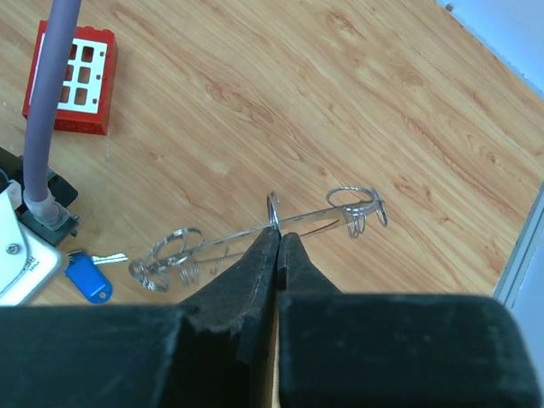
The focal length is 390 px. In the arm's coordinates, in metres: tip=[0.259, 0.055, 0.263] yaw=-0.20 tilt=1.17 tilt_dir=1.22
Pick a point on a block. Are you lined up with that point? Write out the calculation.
Block: pixel (84, 110)
Going straight down, the gripper lands at: (206, 272)
Gap right in the picture ≈ -0.121 m
Gap up in the picture ≈ 0.140 m
Picture right, in the arm's axes = (cos(yaw), sin(yaw)) = (cos(-0.20), sin(-0.20)) = (0.980, -0.199)
Picture up, in the arm's axes = (-sin(yaw), cos(yaw)) = (0.199, 0.980)
Move = gap right · picture right + gap up · picture up = -0.121 · (0.980, -0.199) + 0.140 · (0.199, 0.980) = (-0.091, 0.161) m
Target = tip + move = (0.259, 0.055) + (-0.091, 0.161) = (0.168, 0.216) m
Length of the move = √((-0.091)² + 0.161²) = 0.185 m
Lined up (within 0.02 m)? 0.185 ≥ 0.02, so no
